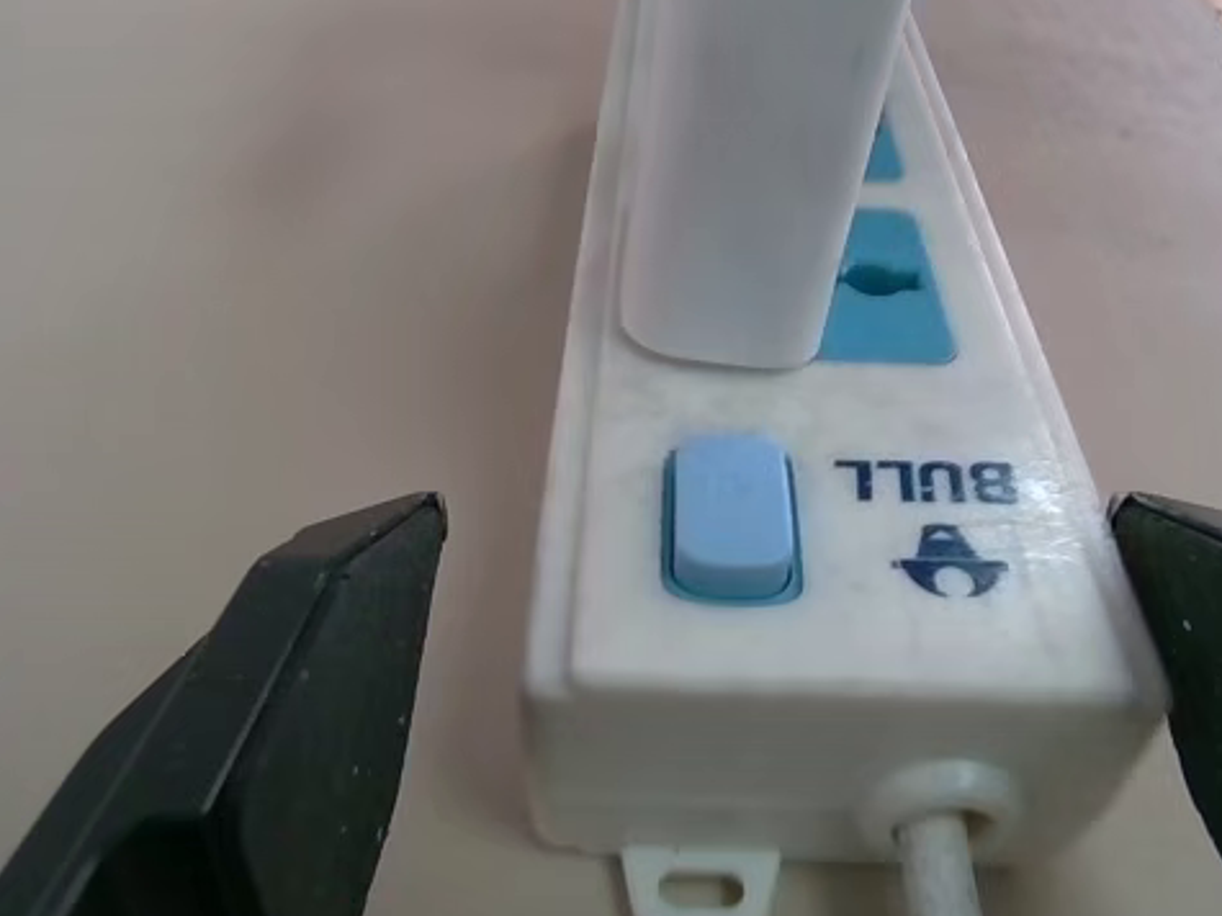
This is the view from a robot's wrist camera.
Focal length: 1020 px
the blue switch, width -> 0.012 m
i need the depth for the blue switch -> 0.096 m
